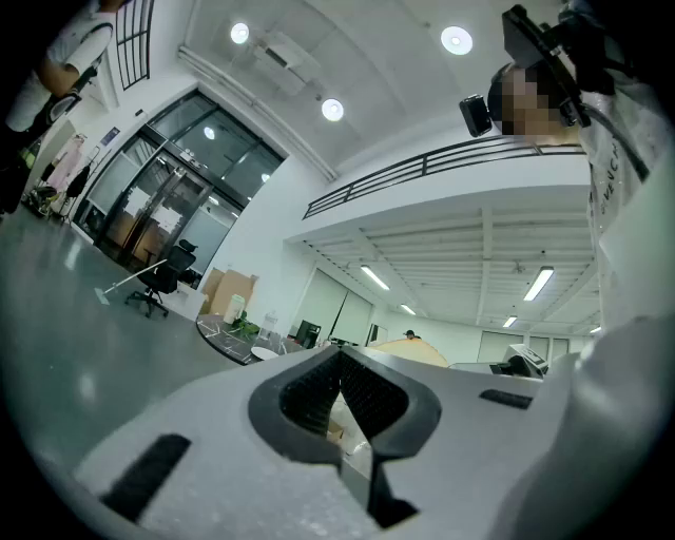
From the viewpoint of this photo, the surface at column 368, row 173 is 3.40 metres away.
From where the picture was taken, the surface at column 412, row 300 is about 4.66 metres away.
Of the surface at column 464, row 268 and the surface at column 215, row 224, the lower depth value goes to the surface at column 464, row 268.
